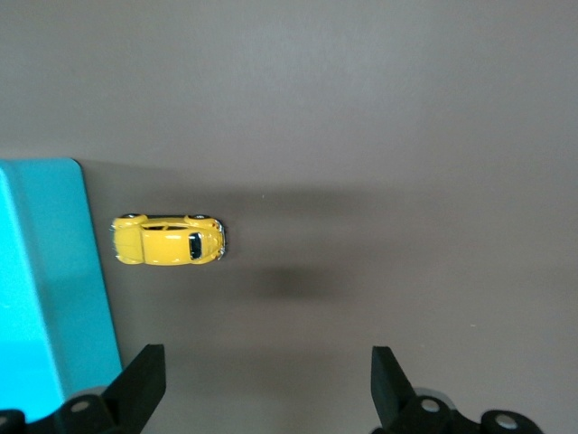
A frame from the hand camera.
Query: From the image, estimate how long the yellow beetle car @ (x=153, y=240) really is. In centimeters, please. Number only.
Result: 10.3
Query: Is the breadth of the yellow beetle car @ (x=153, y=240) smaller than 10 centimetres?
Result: yes
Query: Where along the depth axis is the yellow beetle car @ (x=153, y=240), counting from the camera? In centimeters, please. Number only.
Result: 31.8
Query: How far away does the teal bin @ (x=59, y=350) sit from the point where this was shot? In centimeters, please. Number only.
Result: 28.1
